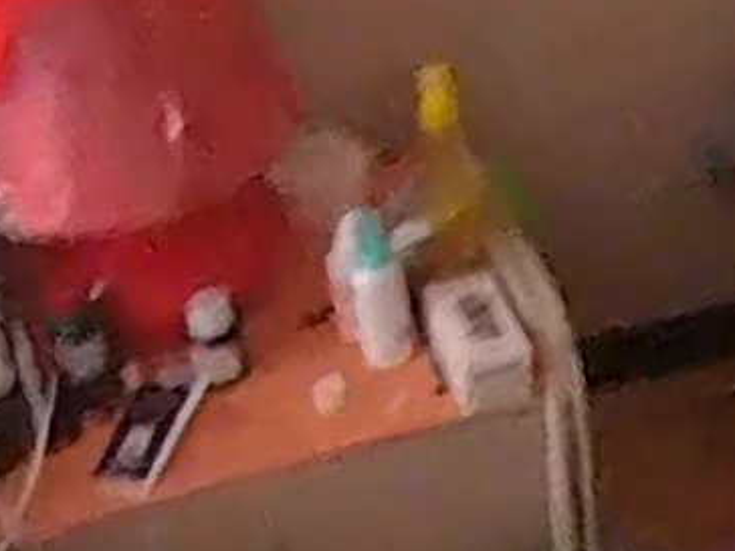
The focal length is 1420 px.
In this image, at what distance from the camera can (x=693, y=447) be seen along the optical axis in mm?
1693

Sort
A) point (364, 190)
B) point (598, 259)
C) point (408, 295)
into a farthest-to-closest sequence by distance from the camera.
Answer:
point (598, 259) > point (364, 190) > point (408, 295)

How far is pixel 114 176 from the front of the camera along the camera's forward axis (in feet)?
3.693

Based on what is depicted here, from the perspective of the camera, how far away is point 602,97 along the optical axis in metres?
1.359

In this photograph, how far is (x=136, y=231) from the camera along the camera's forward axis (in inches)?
46.01

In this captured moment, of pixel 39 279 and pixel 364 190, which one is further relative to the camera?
pixel 364 190

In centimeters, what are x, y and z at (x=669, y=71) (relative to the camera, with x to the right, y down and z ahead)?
(29.3, -19.8, 137.5)

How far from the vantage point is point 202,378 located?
1136mm

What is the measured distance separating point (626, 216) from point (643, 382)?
25.6cm

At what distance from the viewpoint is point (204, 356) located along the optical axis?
1137mm

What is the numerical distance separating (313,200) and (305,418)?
0.838ft

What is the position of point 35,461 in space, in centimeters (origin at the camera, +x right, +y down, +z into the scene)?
(-26.2, 14.6, 111.6)

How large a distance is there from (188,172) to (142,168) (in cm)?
4.8

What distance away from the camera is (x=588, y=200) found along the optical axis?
145.8 centimetres

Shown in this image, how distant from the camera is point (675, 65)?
137.3 cm

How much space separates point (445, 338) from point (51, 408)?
1.084ft

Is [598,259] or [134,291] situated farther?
[598,259]

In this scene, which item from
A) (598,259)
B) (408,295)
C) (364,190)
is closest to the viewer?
(408,295)

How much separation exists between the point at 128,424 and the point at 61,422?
0.083 m

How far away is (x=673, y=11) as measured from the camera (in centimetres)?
132.4

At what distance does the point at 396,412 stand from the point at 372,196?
0.288m

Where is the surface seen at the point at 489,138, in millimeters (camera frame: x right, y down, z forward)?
(114, -128, 1325)
